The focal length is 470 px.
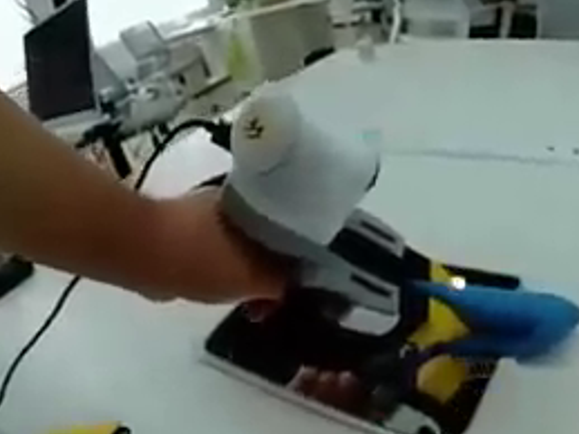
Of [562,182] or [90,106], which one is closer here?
[562,182]

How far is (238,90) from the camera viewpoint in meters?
4.367

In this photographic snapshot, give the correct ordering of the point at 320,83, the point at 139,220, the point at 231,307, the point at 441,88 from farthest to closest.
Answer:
the point at 320,83 → the point at 441,88 → the point at 231,307 → the point at 139,220

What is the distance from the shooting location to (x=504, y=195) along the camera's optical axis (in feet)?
1.457

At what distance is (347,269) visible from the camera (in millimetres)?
270

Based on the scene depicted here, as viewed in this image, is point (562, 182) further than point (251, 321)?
Yes

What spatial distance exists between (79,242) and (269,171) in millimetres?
107

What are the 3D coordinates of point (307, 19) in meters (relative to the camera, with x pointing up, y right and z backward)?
(1.871, 0.121, -4.191)

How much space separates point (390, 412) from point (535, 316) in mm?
111

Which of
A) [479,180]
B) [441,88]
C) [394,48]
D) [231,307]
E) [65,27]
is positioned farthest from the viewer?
[394,48]

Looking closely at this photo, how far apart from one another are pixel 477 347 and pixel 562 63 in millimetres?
712

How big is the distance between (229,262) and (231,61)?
4264 millimetres

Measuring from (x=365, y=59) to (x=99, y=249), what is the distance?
989 millimetres

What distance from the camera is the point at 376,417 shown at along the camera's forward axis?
0.275m

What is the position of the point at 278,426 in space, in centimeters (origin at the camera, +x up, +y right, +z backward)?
(-14.1, -1.1, -29.8)

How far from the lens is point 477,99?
687mm

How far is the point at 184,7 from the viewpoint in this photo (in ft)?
16.283

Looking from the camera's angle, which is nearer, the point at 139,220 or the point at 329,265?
the point at 139,220

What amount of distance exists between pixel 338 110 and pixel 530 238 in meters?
0.496

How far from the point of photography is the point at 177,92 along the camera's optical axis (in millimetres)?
3798

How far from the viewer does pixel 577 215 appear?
1.245ft

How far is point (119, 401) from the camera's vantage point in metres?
0.361

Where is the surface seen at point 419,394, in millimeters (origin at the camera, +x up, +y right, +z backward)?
(-115, 80, -278)
